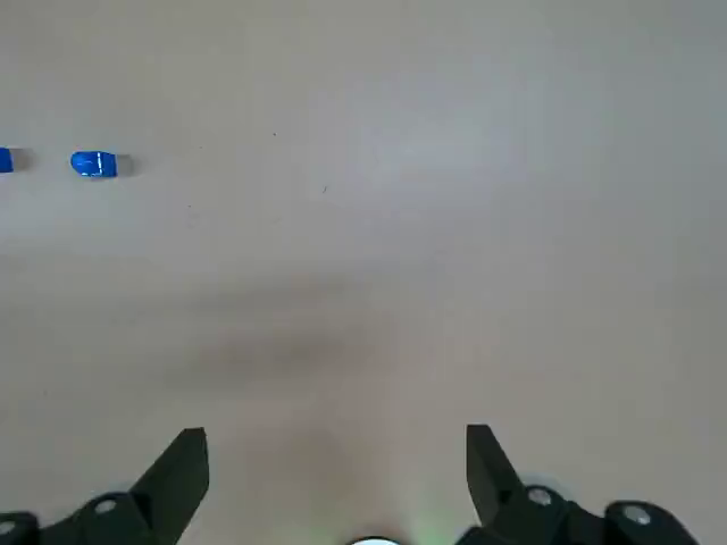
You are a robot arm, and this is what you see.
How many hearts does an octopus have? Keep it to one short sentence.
An octopus has three hearts.
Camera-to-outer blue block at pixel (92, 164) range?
About 56.1 centimetres.
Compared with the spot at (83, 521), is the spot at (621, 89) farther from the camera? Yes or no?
Yes.
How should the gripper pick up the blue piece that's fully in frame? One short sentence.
Center the open jaws over it, lower until they straddle it, then close gently.
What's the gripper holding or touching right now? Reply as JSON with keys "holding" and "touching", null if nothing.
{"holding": null, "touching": null}
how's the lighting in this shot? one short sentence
It's soft overall, with a pale glare on the upper right of the surface and faint shadows.
